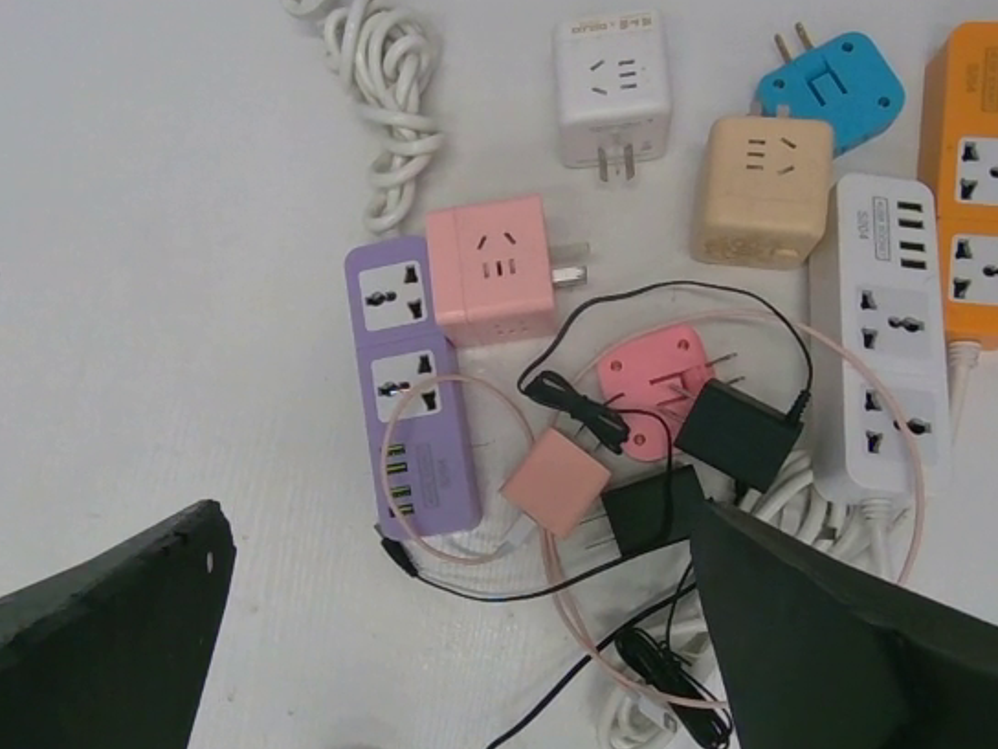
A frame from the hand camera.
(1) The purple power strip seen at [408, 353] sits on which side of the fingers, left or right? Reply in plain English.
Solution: To grasp the purple power strip seen at [408, 353], the jaws have to slide left.
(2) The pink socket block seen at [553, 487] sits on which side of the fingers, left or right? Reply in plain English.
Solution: To grasp the pink socket block seen at [553, 487], the jaws have to slide right.
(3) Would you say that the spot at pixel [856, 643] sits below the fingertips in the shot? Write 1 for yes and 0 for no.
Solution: 1.
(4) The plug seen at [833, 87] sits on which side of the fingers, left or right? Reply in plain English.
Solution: To grasp the plug seen at [833, 87], the jaws have to slide right.
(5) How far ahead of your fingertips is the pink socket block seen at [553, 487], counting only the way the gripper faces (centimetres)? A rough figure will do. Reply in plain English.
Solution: The along-axis distance from the fingertips to the pink socket block seen at [553, 487] works out to 14 cm.
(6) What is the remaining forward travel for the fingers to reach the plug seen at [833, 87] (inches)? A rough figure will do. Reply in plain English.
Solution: Moving straight along its axis, the tool tip reaches the level of the plug seen at [833, 87] after 12 in.
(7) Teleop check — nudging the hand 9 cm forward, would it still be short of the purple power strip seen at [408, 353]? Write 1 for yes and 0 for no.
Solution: 1
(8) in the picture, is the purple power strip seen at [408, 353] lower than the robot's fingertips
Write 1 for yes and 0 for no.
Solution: 0.
